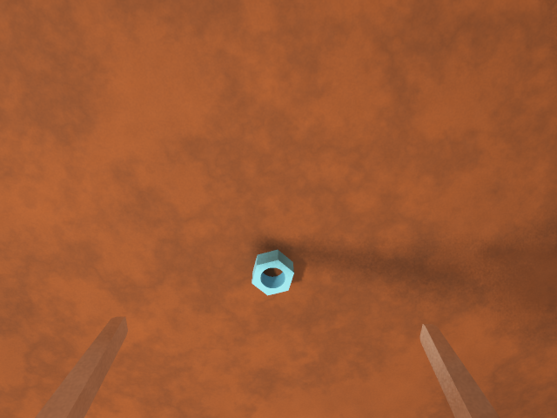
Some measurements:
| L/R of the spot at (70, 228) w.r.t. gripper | left |
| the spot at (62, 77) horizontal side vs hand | left |
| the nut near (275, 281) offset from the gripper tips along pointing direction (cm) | 5.2 |
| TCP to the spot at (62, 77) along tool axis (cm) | 5.2 |
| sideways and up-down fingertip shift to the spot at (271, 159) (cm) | left: 0.2 / up: 3.4 |
